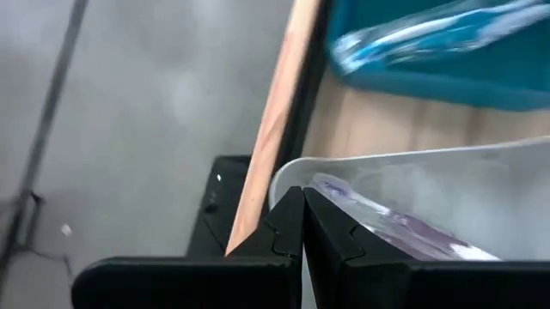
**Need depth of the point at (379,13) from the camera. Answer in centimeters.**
26.2

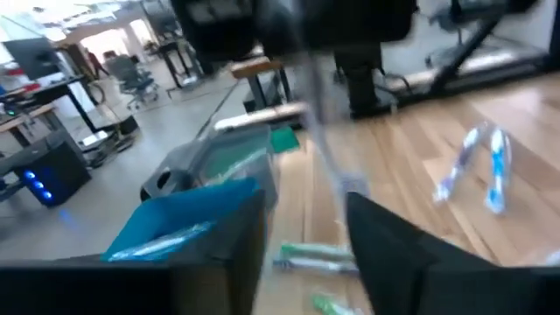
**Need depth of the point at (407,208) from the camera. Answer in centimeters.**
35.6

